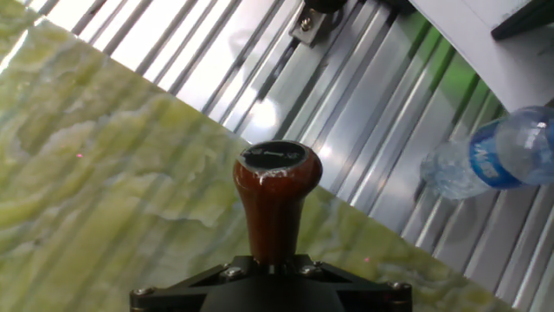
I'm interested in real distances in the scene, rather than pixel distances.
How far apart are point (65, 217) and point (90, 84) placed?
134 millimetres

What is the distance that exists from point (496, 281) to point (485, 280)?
1.3 centimetres

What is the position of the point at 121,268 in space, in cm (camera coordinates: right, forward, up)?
(-14.9, 37.0, -10.9)

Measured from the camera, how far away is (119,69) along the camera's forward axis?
1.333 feet

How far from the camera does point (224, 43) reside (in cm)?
42.7

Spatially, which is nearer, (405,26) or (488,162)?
(488,162)

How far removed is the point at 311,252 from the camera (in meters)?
0.393

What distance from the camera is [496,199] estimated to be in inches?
16.90

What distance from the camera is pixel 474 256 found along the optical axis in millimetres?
414

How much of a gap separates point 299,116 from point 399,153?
116 millimetres

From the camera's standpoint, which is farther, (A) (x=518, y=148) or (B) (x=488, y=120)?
(B) (x=488, y=120)

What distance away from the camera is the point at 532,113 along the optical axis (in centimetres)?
29.3

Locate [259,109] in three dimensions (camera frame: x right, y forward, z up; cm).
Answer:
(-2.2, 41.8, 4.6)

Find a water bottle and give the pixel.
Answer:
[485,160]

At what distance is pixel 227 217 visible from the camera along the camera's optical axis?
39.0 cm

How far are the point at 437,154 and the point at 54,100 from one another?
0.389 metres

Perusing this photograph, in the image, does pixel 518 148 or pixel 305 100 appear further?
pixel 305 100

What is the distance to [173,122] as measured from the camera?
40.2cm
